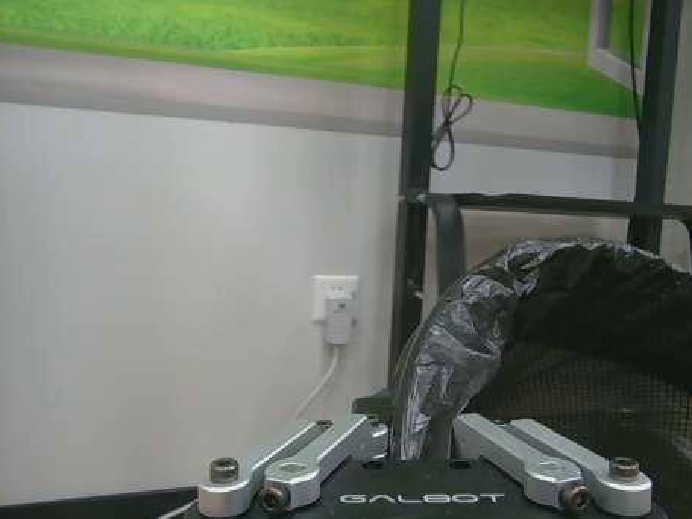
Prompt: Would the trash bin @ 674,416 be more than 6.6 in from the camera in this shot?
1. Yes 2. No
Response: 1. Yes

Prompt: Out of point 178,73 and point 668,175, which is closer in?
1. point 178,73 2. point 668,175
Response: 1. point 178,73

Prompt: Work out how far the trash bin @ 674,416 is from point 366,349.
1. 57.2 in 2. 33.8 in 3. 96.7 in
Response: 2. 33.8 in

